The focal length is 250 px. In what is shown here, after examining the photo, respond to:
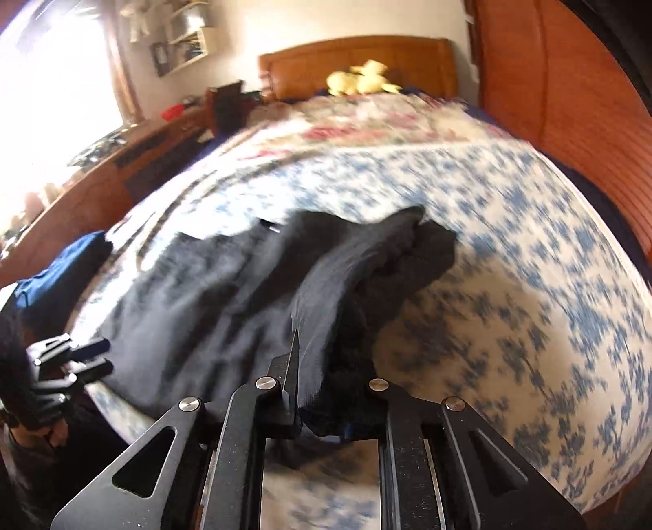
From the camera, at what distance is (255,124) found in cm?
128.2

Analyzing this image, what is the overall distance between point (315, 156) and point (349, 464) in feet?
2.45

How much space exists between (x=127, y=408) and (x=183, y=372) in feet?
0.40

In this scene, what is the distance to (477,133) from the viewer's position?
60.5cm

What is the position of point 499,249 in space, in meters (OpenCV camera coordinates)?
(0.283, -0.033, 0.321)

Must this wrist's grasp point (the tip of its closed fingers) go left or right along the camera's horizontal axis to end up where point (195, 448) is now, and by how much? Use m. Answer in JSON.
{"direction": "left", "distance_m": 0.035}

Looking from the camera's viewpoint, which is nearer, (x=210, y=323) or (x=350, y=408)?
(x=350, y=408)

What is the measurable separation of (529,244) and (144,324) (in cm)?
59.7

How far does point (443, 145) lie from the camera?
62.7 cm

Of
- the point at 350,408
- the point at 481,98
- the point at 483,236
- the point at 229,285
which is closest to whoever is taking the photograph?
the point at 350,408

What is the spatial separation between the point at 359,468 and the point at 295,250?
9.97 inches

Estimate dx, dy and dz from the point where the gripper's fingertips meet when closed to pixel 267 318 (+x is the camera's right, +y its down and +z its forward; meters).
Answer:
(-0.056, 0.014, 0.132)

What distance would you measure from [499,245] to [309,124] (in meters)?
1.09

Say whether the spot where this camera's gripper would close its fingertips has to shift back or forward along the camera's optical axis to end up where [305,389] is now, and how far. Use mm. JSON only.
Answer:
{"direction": "back", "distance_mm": 54}

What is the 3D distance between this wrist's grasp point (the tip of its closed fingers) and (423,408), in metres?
0.07

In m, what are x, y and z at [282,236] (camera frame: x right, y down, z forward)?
(-0.049, -0.046, 0.336)

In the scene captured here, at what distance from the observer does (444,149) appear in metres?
0.61

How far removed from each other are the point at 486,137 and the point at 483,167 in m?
0.20

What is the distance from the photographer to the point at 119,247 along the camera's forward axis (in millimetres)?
551

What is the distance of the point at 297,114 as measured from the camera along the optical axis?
1.27 m

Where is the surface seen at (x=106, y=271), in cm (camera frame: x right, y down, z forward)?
(-54.7, 0.2, 47.7)

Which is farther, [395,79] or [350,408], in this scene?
[395,79]

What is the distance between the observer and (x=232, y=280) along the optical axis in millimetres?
307

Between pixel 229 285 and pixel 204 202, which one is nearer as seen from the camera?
pixel 229 285

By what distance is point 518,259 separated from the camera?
0.970 ft

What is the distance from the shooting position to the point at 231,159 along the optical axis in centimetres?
88.5

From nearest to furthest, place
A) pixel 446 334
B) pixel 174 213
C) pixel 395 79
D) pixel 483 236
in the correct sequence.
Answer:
1. pixel 446 334
2. pixel 483 236
3. pixel 174 213
4. pixel 395 79
